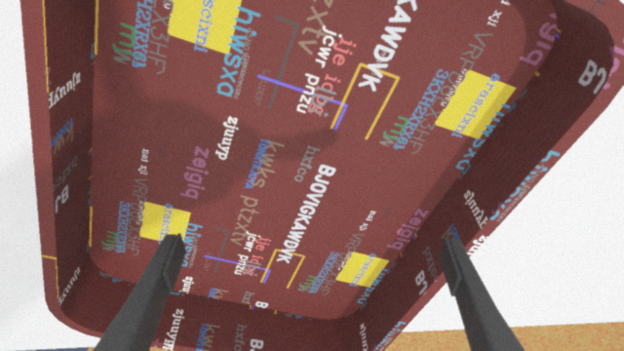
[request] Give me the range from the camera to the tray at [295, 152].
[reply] 20.3 cm
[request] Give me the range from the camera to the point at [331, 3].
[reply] 15.8 cm
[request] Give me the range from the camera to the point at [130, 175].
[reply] 21.0 cm
